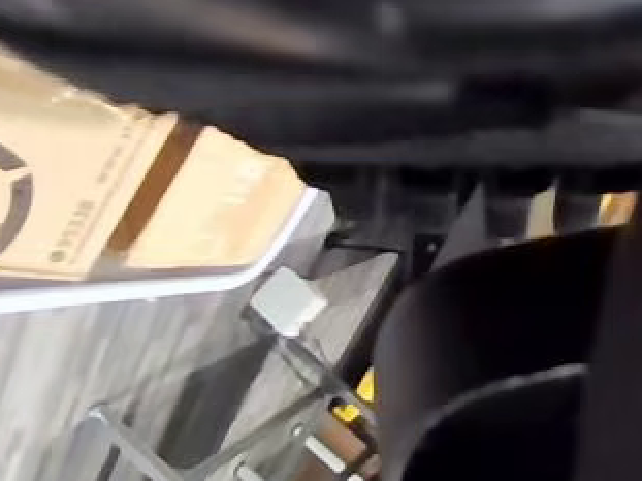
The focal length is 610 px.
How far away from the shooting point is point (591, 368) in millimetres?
57

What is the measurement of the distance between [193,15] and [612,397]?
0.049 m

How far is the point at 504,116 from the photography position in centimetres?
6.0

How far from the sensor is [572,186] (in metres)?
0.096

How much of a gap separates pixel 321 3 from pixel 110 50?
0.020m

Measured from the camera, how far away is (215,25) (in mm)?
55

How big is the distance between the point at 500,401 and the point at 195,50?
0.370ft

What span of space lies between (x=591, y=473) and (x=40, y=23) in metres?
0.063

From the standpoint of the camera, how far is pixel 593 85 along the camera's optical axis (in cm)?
5.2

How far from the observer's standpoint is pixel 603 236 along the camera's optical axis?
0.098 m

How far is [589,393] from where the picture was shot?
5.7cm

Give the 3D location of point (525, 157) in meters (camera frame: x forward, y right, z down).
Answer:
(0.071, 0.024, -0.010)

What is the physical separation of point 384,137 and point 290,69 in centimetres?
1.4

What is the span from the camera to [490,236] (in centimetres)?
12.5

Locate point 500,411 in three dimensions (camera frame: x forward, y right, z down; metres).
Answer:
(0.142, 0.043, 0.042)

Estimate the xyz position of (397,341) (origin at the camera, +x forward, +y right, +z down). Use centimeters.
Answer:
(11.5, 1.4, 1.9)

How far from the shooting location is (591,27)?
0.046 m
